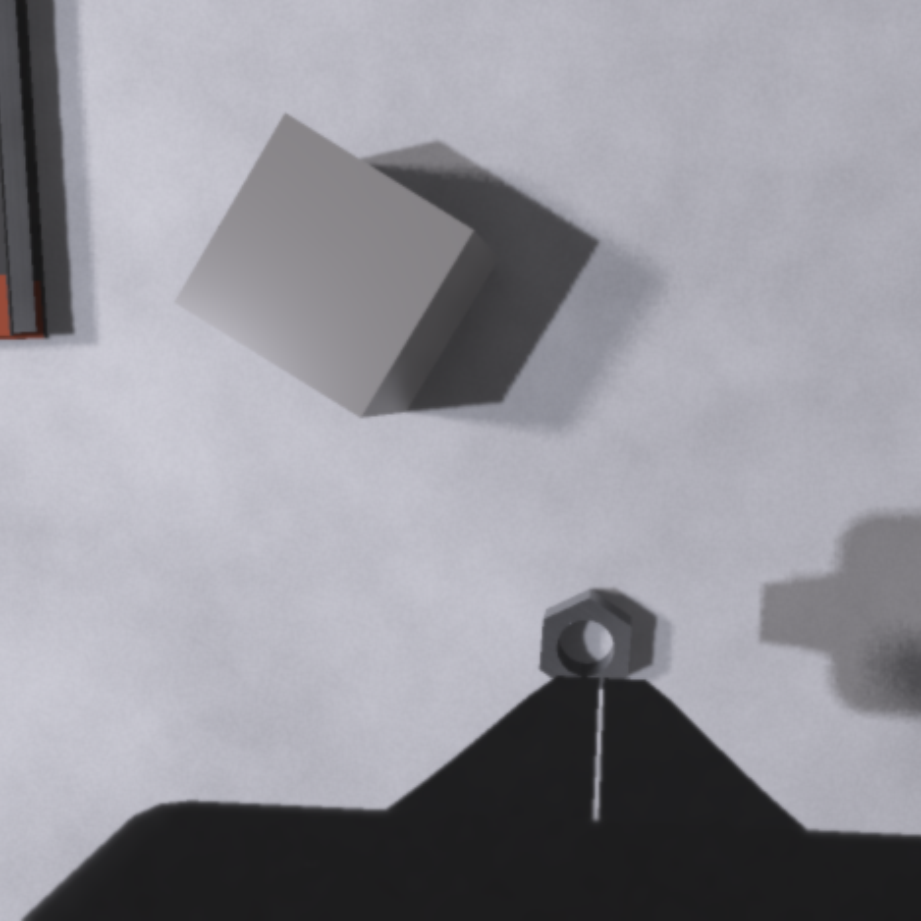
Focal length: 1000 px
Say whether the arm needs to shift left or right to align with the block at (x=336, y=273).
Left
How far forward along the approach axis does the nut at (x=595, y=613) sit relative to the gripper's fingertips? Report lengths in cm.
5.9 cm
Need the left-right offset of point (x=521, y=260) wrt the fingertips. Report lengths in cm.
1.8 cm left
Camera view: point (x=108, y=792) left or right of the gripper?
Left
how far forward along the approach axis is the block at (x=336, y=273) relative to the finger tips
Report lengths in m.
0.030 m
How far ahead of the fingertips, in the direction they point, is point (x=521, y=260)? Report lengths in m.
0.071 m
